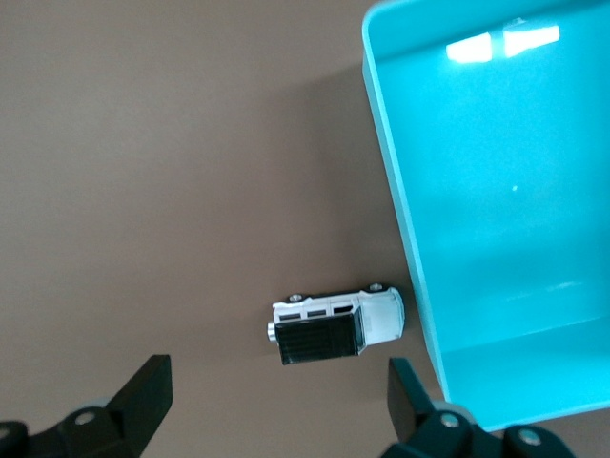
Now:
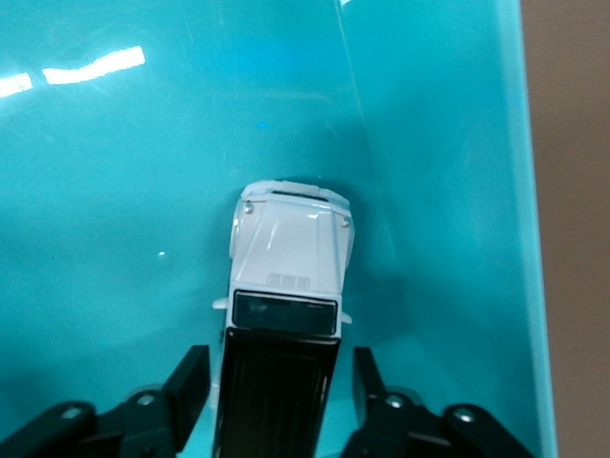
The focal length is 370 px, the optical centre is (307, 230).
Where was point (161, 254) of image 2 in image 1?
[514, 188]
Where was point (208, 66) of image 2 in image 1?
[557, 89]
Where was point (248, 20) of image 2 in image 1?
[581, 67]
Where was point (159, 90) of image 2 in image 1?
[531, 100]
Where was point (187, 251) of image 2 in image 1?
[526, 184]
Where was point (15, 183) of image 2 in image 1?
[451, 145]
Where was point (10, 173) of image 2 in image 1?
[450, 140]
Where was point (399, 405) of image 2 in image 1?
on the gripper
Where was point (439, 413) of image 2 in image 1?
on the gripper
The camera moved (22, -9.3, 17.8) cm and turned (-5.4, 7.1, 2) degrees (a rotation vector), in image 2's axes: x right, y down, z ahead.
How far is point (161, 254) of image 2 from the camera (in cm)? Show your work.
Match in image 1: (514, 188)
Lens distortion: small
Without the rotation = (514, 188) rotated by (5.4, -7.1, -2) degrees = (458, 150)
Shift in x = 458 − 161 = 297 px
Pixels from centre = 458 − 307 = 151 px
Depth = (focal length × move right − pixels from centre × move ahead) ÷ shift = (370 × 22 − 151 × 17.8) ÷ 297 = (8140 − 2687.8) ÷ 297 = 5452.2 ÷ 297 = 18.4 cm
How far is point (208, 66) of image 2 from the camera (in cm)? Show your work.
Match in image 1: (557, 89)
Lens distortion: small
Without the rotation = (557, 89) rotated by (5.4, -7.1, -2) degrees = (498, 52)
Shift in x = 498 − 208 = 290 px
Pixels from centre = 498 − 307 = 191 px
Depth = (focal length × move right − pixels from centre × move ahead) ÷ shift = (370 × 22 − 191 × 17.8) ÷ 290 = (8140 − 3399.8) ÷ 290 = 4740.2 ÷ 290 = 16.3 cm
